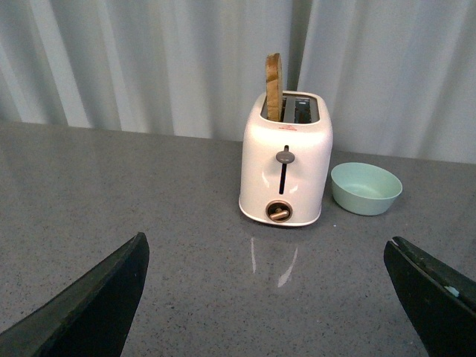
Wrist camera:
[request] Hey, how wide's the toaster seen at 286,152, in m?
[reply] 0.119m.
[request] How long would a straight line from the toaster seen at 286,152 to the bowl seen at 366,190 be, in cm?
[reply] 27.8cm.
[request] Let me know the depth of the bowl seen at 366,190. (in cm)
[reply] 57.2cm.
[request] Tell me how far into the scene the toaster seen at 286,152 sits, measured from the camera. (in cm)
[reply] 37.3cm.
